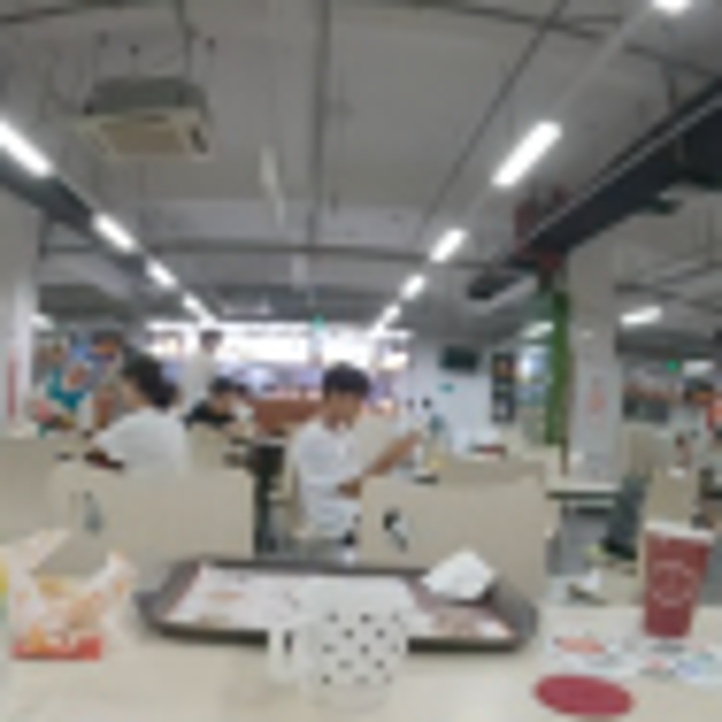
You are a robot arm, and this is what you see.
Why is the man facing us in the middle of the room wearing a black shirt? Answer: His shirt is actually white, not black.
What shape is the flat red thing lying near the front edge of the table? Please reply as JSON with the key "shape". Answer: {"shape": "oval"}
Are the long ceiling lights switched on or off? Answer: Switched on
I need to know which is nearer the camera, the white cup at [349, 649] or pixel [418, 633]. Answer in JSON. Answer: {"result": "white cup at [349, 649]"}
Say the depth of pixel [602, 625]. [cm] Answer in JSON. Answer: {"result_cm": 71}
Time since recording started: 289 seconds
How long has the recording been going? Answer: 289 seconds
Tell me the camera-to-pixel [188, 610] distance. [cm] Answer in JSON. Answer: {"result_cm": 66}
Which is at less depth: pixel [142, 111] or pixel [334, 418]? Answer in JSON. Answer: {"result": "pixel [334, 418]"}
